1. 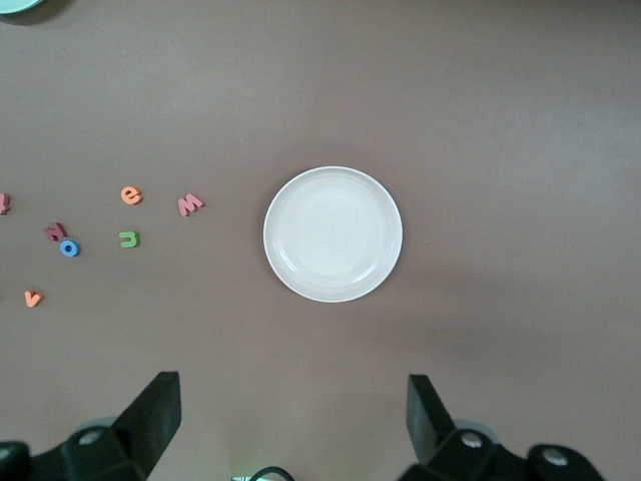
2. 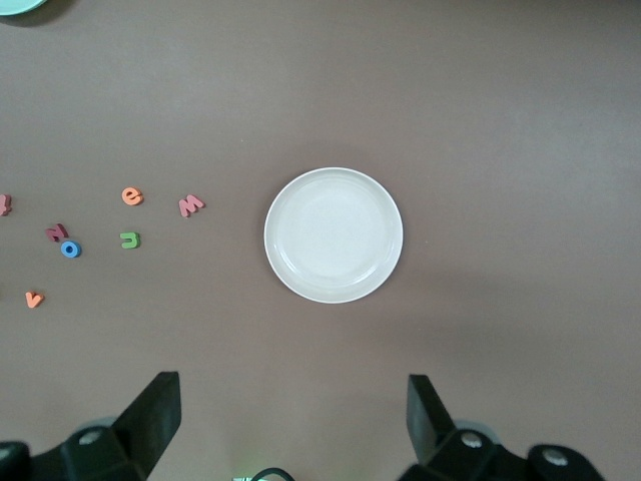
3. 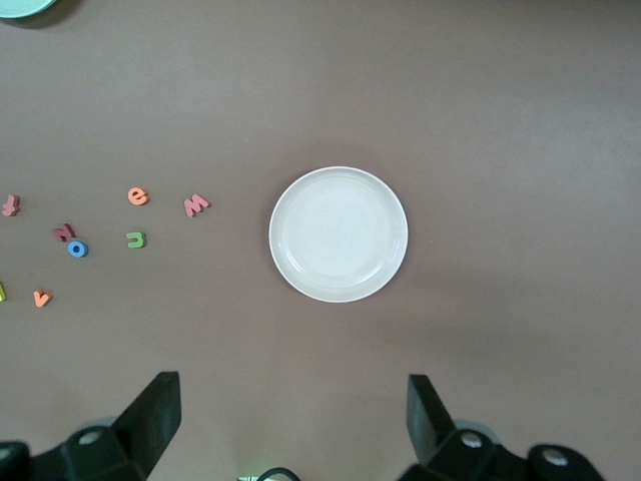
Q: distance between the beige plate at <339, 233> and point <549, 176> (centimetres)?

approximately 31.4 centimetres

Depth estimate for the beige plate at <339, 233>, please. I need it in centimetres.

approximately 57.5 centimetres

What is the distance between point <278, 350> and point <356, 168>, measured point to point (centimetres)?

approximately 30.9 centimetres

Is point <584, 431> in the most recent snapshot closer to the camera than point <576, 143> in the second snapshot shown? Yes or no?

no

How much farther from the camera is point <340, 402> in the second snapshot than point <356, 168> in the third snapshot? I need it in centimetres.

10.1 centimetres

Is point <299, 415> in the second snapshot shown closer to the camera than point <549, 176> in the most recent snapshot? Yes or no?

no

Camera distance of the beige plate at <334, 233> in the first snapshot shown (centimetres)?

approximately 57.4 centimetres

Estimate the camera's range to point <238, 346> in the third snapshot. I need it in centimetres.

approximately 62.0 centimetres

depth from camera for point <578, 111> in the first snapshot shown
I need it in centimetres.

approximately 53.8 centimetres

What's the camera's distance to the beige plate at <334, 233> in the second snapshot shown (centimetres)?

approximately 57.5 centimetres

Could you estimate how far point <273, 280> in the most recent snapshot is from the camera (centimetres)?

approximately 59.6 centimetres

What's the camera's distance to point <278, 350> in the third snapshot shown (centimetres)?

approximately 61.9 centimetres

